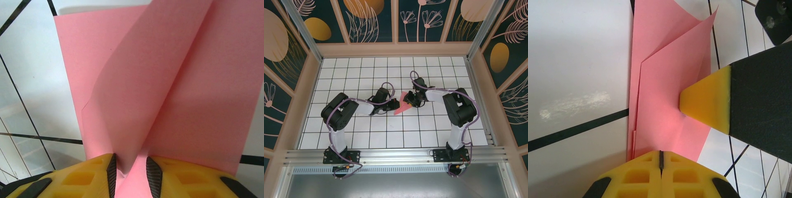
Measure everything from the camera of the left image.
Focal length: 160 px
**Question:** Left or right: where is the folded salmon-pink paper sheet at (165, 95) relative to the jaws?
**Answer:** Right, judging by the image.

